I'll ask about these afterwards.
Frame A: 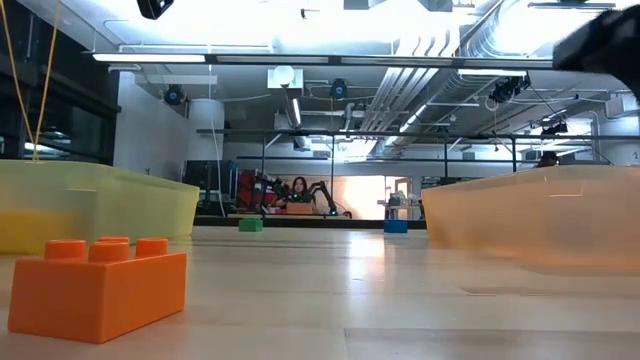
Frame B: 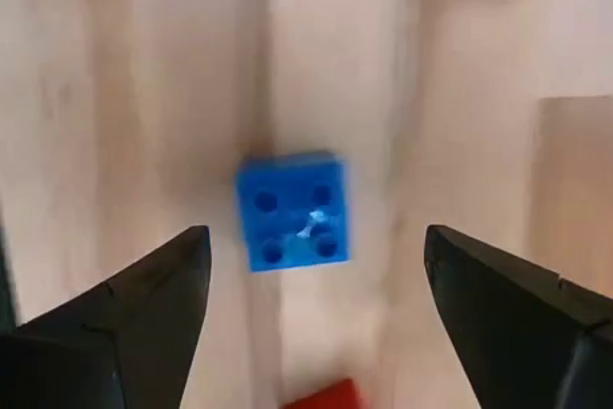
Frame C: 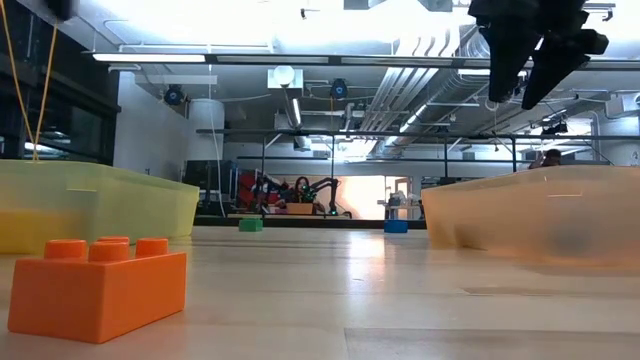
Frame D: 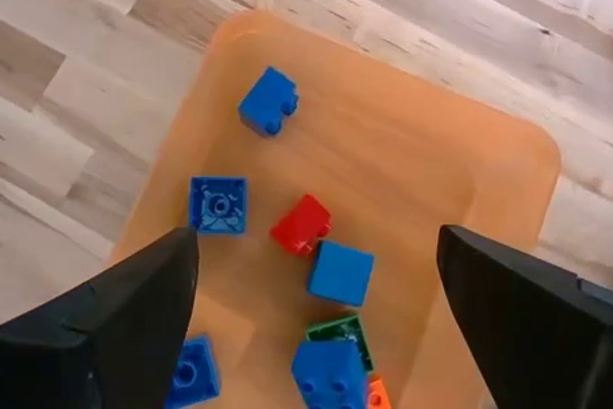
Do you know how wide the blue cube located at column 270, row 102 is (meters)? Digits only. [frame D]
0.029

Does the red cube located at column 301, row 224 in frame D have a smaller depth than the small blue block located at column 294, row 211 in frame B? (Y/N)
N

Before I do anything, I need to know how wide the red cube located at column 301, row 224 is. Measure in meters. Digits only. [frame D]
0.022

